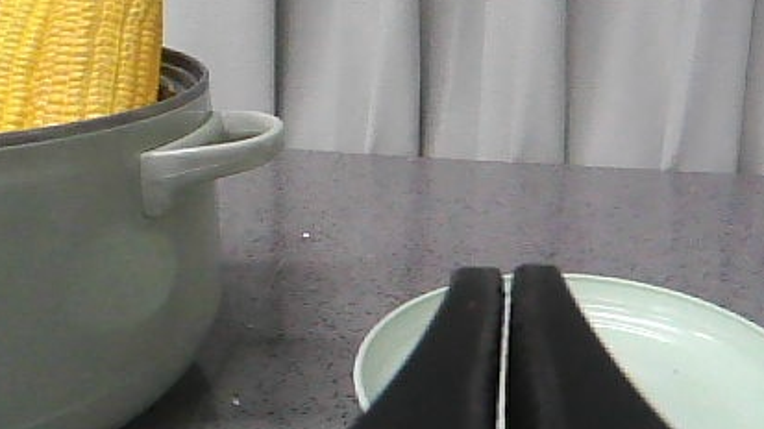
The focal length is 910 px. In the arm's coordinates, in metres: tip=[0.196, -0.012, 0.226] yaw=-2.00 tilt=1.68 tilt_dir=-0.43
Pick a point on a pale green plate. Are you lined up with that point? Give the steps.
Pale green plate: at (698, 378)
Where the gripper would land if lowered straight down: below the picture
Error right in the picture ~ 0.097 m
Error up in the picture ~ 0.266 m
Picture right, in the arm's axes = (cos(yaw), sin(yaw)) = (cos(-2.00), sin(-2.00)) = (-0.416, -0.909)
Picture up, in the arm's axes = (-sin(yaw), cos(yaw)) = (0.909, -0.416)
Move = error right * picture right + error up * picture up = 0.097 * (-0.416, -0.909) + 0.266 * (0.909, -0.416) = (0.201, -0.199) m
Goal = tip + move = (0.196, -0.012) + (0.201, -0.199) = (0.397, -0.211) m
Length of the move = sqrt(0.201**2 + (-0.199)**2) = 0.283 m
Lined up (within 0.02 m)? 0.283 >= 0.02, so no
